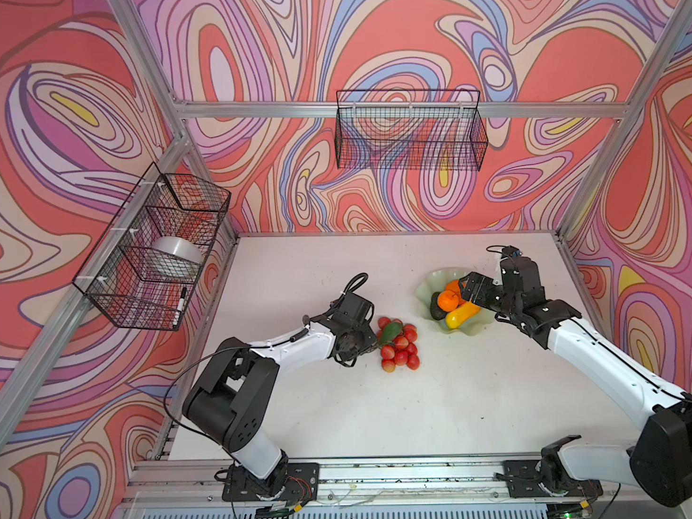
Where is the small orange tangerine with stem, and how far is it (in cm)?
(447, 301), 96.2 cm
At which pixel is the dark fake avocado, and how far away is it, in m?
(437, 313), 0.977 m
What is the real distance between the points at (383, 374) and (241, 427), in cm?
49.5
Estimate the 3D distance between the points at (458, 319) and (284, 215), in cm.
69.1
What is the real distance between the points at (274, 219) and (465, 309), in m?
0.728
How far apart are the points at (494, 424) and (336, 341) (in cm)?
45.6
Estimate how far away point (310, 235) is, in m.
1.286
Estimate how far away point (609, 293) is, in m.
1.030
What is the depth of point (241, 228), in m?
1.251
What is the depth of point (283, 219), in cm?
122.9
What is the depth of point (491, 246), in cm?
70.4
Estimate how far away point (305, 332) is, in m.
0.597
